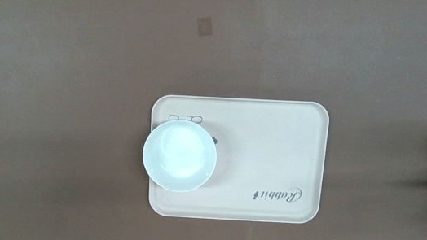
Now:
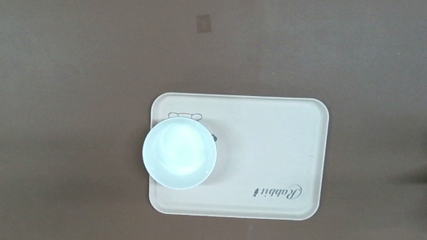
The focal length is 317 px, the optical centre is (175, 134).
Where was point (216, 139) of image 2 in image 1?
[216, 142]
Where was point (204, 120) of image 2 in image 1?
[205, 122]
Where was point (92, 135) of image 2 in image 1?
[93, 137]
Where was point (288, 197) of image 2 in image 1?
[288, 200]
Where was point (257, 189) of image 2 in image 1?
[256, 192]
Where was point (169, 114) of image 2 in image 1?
[170, 116]
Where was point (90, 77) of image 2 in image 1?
[90, 79]
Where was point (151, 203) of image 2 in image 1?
[151, 205]
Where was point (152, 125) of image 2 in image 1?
[153, 128]
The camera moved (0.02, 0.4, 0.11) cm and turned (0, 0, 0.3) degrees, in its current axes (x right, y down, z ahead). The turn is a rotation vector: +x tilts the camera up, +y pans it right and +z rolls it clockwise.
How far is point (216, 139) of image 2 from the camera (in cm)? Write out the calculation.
Same point in image 1: (216, 142)
Lens distortion: small
Corrected for the turn = (216, 142) rotated by (0, 0, -0.3) degrees = (216, 142)
Disparity in y = 142 - 139 = 3 px, too small to triangulate
Depth by eye ≈ 55.7 cm
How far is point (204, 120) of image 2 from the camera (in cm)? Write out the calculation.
Same point in image 1: (205, 122)
Lens distortion: small
Corrected for the turn = (205, 122) rotated by (0, 0, -0.3) degrees = (205, 122)
Disparity in y = 122 - 120 = 2 px, too small to triangulate
Depth by eye ≈ 55.3 cm
